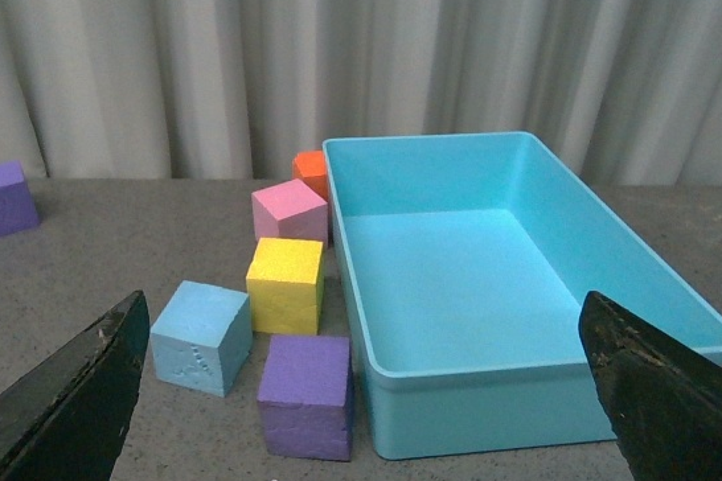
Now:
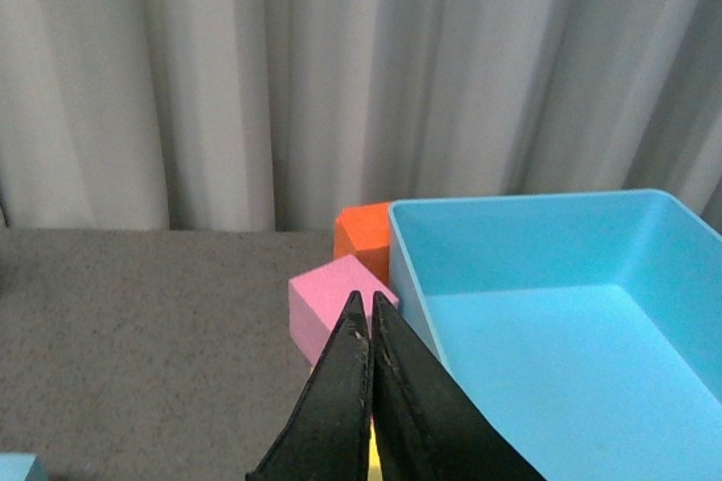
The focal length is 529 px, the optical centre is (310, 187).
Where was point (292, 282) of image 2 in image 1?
[254, 194]
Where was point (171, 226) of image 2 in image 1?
[172, 176]
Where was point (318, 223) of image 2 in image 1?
[285, 174]
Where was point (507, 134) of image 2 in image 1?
[422, 97]
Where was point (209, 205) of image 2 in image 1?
[202, 158]
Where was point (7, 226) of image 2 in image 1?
[48, 177]
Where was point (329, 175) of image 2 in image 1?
[294, 134]
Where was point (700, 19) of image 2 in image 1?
[562, 9]
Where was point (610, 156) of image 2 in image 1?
[505, 115]
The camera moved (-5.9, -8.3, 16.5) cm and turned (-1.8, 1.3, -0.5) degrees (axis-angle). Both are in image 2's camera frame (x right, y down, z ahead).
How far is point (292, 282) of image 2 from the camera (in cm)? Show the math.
In image 1: (254, 194)
Lens distortion: small
With the camera's turn undone = (254, 194) rotated by (1.8, -1.3, 0.5) degrees = (242, 177)
Parallax in y = 177 - 282 = -105 px
Pixels from centre = 177 - 187 = -10 px
Depth = (focal length · move down - pixels from centre · move ahead) / parallax = (529 · (-8.3) - (-10) · 16.5) / (-105) = (-4390.7 - (-165)) / (-105) = -4225.7 / (-105) = 40.2 cm
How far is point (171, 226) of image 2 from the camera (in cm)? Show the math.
In image 1: (172, 176)
Lens distortion: small
With the camera's turn undone = (172, 176) rotated by (1.8, -1.3, 0.5) degrees = (159, 158)
Parallax in y = 158 - 226 = -68 px
Pixels from centre = 158 - 187 = -29 px
Depth = (focal length · move down - pixels from centre · move ahead) / parallax = (529 · (-8.3) - (-29) · 16.5) / (-68) = (-4390.7 - (-478.5)) / (-68) = -3912.2 / (-68) = 57.5 cm
